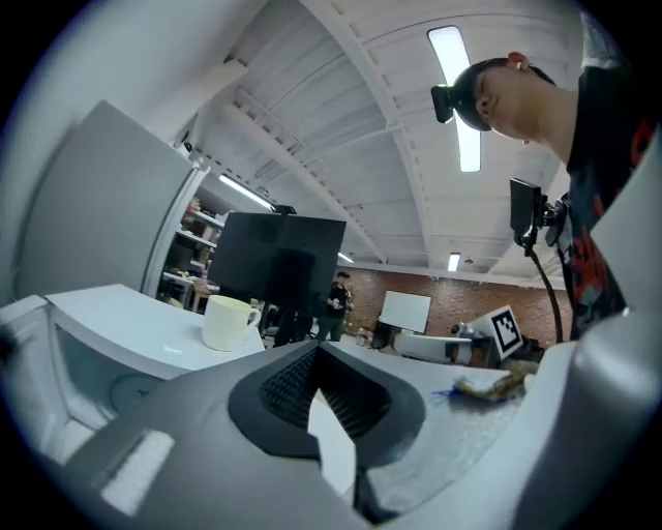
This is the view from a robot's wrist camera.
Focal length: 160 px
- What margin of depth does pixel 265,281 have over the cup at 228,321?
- About 0.90 meters.
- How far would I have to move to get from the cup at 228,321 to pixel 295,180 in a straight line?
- About 2.98 meters.
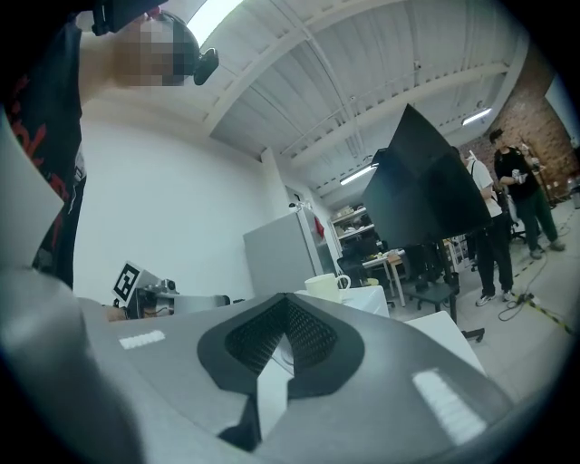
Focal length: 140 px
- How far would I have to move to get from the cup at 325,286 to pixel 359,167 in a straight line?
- About 3.81 meters.
